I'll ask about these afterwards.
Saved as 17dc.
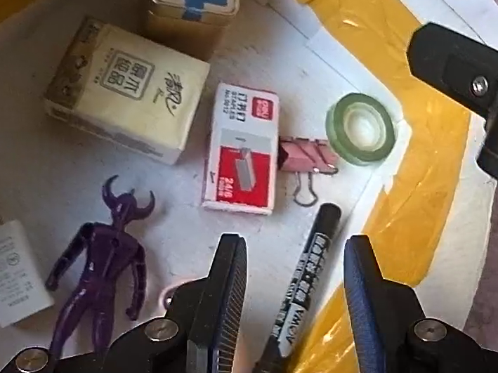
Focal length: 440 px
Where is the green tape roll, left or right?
Right.
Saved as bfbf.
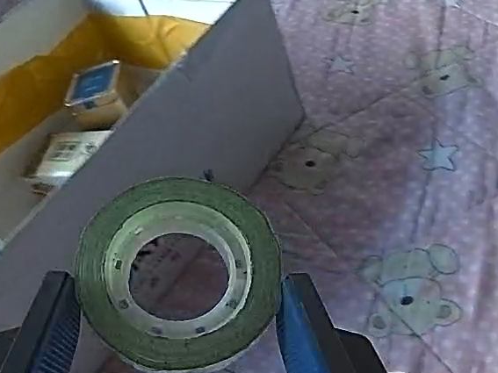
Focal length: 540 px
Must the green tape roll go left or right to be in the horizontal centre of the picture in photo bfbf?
Right.
